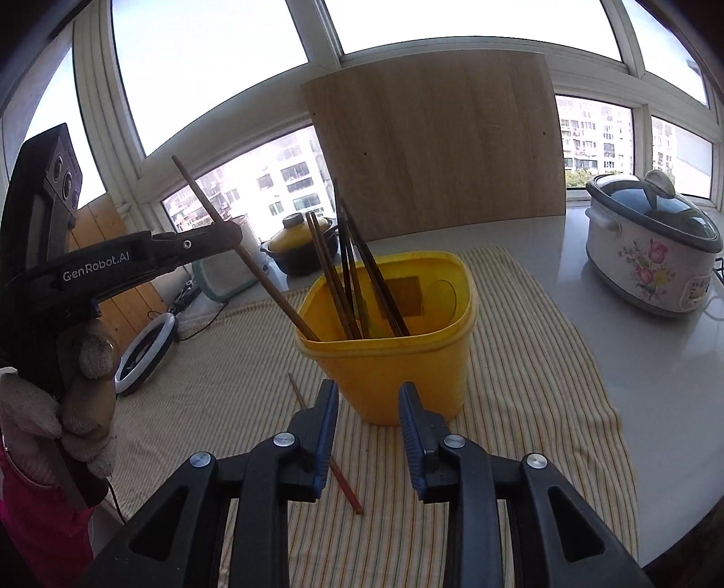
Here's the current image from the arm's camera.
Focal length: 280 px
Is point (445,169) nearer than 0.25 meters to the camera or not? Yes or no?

no

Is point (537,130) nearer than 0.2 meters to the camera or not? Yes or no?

no

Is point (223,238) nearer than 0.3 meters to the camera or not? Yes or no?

yes

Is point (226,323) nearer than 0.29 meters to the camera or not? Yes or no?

no

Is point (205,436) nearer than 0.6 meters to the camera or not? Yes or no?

yes

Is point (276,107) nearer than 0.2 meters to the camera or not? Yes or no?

no

